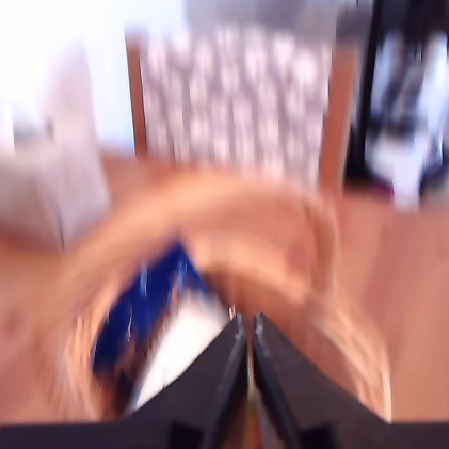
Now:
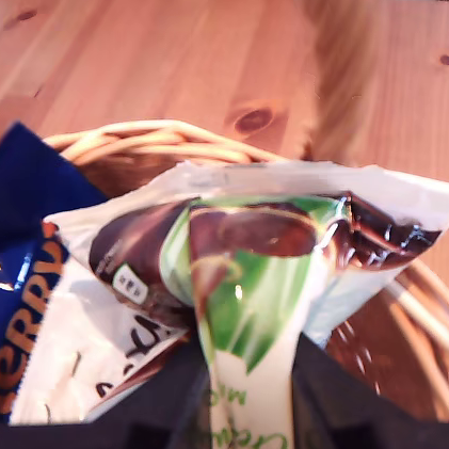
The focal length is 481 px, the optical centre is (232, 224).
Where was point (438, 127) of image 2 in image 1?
[425, 296]
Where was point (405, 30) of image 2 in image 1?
[414, 230]
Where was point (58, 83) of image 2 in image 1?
[173, 225]
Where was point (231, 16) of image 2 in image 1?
[295, 202]
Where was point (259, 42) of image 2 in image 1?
[311, 221]
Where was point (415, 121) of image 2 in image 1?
[410, 289]
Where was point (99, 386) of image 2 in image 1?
hidden
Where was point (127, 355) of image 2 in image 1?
hidden
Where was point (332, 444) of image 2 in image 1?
on the gripper
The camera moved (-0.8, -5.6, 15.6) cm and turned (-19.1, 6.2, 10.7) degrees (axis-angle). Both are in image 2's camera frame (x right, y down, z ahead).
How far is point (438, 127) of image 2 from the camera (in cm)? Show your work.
Same point in image 1: (425, 296)
Lens distortion: small
With the camera's turn undone = (425, 296) rotated by (19.1, -6.2, -10.7) degrees = (364, 103)
Disparity in x = 364 - 438 = -74 px
Pixels from centre = 364 - 232 = 132 px
Depth = (focal length * move right - pixels from centre * move ahead) / disparity = (481 * (-0.8) - 132 * 15.6) / (-74) = (-384.8 - 2059.2) / (-74) = -2444 / (-74) = 33.0 cm
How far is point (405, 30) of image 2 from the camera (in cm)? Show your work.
Same point in image 1: (414, 230)
Lens distortion: small
With the camera's turn undone = (414, 230) rotated by (19.1, -6.2, -10.7) degrees = (349, 37)
Disparity in x = 349 - 405 = -56 px
Pixels from centre = 349 - 232 = 117 px
Depth = (focal length * move right - pixels from centre * move ahead) / disparity = (481 * (-0.8) - 117 * 15.6) / (-56) = (-384.8 - 1825.2) / (-56) = -2210 / (-56) = 39.5 cm
